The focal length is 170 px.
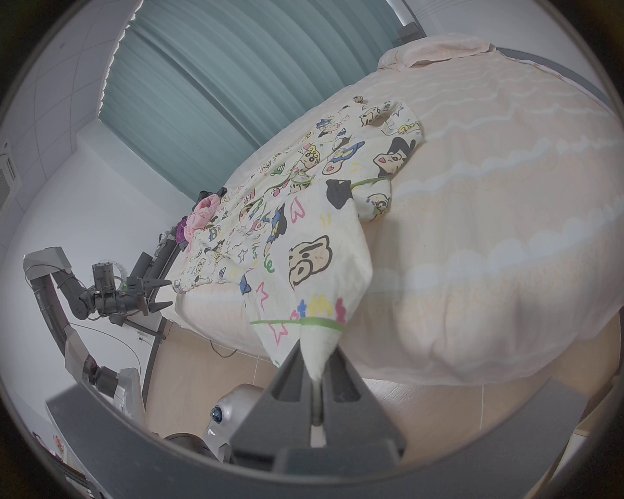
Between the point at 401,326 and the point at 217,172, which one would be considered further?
the point at 217,172

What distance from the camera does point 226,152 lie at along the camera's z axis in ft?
5.525

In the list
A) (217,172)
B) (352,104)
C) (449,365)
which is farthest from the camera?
(217,172)

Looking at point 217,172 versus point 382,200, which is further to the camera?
point 217,172

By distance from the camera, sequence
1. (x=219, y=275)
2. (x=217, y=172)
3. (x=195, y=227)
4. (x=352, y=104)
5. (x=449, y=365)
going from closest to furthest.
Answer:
(x=449, y=365) < (x=219, y=275) < (x=352, y=104) < (x=195, y=227) < (x=217, y=172)

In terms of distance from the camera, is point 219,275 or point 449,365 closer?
point 449,365

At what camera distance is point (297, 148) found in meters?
0.379

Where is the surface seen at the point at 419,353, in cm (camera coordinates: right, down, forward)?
(6.4, 6.3, 8.1)

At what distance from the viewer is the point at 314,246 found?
0.342 ft

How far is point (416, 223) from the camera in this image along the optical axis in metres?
0.107

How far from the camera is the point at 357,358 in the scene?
0.349 feet

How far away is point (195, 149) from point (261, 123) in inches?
38.92

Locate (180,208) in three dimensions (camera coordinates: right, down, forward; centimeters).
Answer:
(-213.9, -67.5, 225.2)

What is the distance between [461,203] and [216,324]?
33.4cm

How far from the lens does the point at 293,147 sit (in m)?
0.432

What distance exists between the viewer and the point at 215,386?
72.1 centimetres

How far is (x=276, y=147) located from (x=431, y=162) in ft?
2.427

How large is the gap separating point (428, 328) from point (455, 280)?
3.1cm

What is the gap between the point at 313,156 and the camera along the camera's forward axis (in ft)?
0.913

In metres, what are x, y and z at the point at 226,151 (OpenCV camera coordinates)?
(-1.005, -1.155, 1.671)

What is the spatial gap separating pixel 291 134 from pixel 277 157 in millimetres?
356

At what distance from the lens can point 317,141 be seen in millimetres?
342

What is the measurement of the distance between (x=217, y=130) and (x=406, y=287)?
2.189 m
